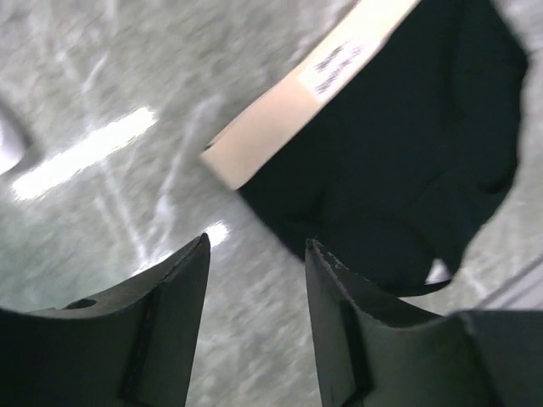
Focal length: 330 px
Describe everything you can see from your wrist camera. A piece of black fabric lies on a shiny grey surface with pale veins and speckles, and a beige strip with a white printed label runs along its upper left edge. My two dark gripper fingers are open at the bottom of the view. Bright reflections show on the surface to the left, and part of a pale object is visible at the left edge.
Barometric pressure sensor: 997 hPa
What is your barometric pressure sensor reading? 997 hPa
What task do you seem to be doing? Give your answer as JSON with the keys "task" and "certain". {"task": "reaching toward an item on the surface, perhaps to pick it up", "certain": false}
Can you tell how far the spot at column 527, row 223 is from the camera, in centimetres? 34.2
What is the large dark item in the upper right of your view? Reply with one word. Fabric
